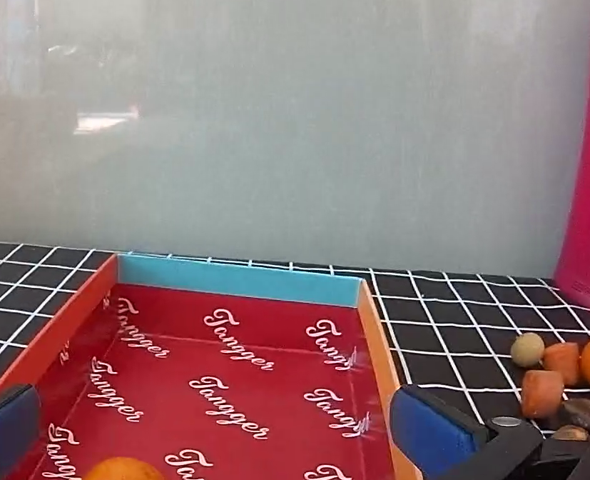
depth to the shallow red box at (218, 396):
30.3 centimetres
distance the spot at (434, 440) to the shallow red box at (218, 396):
21.0 centimetres
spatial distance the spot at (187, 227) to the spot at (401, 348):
27.7 centimetres
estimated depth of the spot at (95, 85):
51.2 centimetres
